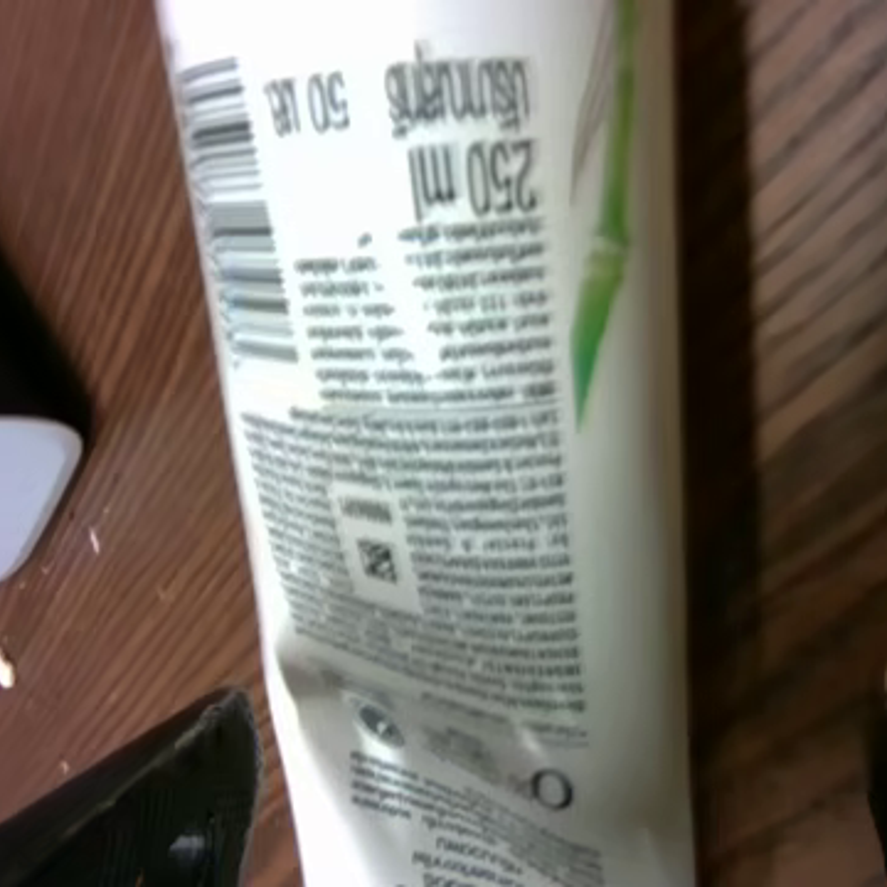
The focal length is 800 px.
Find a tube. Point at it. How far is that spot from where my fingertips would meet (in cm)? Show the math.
Where the fingertips would meet: at (560, 733), depth: about 9.5 cm
Tube: at (429, 136), depth: about 6.4 cm
Ahead = object depth - fingertip depth = 6.4 - 9.5 = -3.1 cm
Right of the fingertips: about -1.0 cm
Down from the fingertips: about -5.9 cm
Straight-line distance = sqrt(ahead^2 + right^2 + down^2) = sqrt((-3.1)^2 + (-1.0)^2 + (-5.9)^2) = 6.7 cm
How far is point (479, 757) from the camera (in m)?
0.088
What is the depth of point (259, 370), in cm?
7.8
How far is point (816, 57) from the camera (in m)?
0.085
